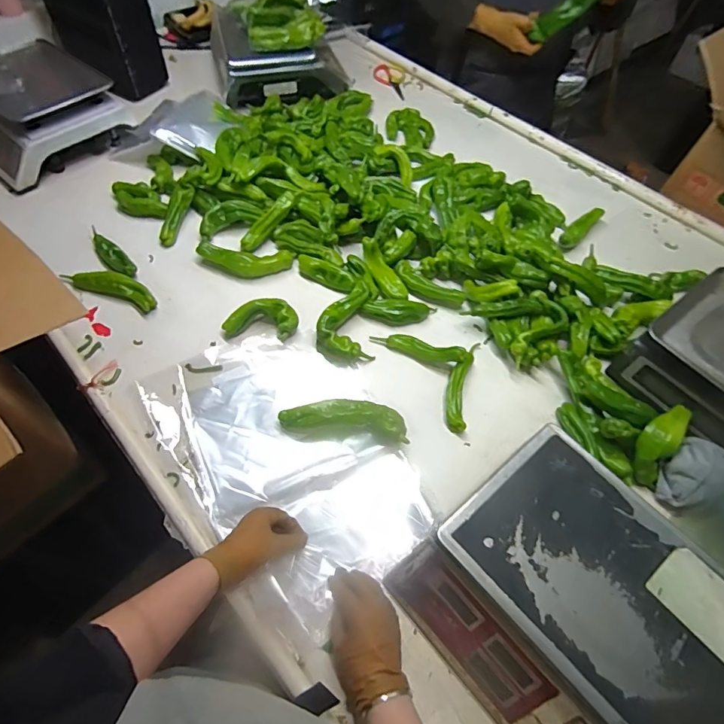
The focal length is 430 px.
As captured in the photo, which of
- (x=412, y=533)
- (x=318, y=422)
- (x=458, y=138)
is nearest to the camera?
(x=412, y=533)

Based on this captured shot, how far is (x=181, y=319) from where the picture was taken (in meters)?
0.78

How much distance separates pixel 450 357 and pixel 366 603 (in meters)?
0.40

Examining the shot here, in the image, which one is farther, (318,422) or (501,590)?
(318,422)

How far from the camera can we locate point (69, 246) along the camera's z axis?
801 mm

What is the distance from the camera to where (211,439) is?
63.9 cm

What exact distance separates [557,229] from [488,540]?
68.6 centimetres

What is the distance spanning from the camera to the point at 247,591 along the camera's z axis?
20.46 inches

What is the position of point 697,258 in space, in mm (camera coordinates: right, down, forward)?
(665, -202, 923)

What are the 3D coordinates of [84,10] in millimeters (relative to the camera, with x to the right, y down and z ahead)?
(-643, -804, 1019)

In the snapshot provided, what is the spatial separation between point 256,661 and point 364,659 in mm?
123

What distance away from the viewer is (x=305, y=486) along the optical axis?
606 mm

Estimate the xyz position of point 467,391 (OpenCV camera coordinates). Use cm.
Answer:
(17.4, 5.3, 73.7)

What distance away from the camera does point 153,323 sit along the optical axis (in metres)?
0.77

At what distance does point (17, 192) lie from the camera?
89.4cm

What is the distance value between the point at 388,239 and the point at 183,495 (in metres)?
0.60

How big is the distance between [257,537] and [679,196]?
112.8 cm

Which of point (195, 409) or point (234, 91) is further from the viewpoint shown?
point (234, 91)

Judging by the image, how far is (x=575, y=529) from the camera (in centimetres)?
51.2

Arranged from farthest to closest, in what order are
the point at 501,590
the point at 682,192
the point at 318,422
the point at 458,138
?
the point at 458,138 → the point at 682,192 → the point at 318,422 → the point at 501,590

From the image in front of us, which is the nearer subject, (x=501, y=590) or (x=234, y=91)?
(x=501, y=590)

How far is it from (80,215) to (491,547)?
0.95 metres

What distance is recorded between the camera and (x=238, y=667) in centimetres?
45.3
